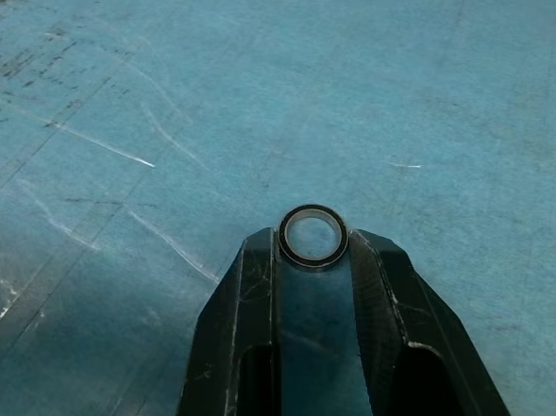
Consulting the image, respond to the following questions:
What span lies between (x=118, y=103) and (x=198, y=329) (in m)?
0.104

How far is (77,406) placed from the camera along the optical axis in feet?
0.278

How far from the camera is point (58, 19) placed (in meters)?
0.162

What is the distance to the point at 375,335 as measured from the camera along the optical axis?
7.5 cm

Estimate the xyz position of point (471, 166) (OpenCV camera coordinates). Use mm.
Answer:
(65, -14, 127)

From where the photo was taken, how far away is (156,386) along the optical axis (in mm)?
88

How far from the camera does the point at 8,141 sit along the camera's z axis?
0.409 feet

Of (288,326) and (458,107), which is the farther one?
(458,107)

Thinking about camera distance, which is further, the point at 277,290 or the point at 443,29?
the point at 443,29

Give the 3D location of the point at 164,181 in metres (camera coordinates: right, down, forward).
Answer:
(-0.036, -0.009, 0.119)

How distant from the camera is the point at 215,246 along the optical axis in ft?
0.353

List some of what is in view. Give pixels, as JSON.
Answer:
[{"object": "small dark ring", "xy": [312, 209]}]

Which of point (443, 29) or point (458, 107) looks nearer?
point (458, 107)

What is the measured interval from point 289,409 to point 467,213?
0.256 ft

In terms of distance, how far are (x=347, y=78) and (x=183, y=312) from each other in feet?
0.359

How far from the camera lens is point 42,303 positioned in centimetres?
9.7

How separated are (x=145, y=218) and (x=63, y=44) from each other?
97 mm

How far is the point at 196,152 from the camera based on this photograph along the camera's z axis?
0.413 ft
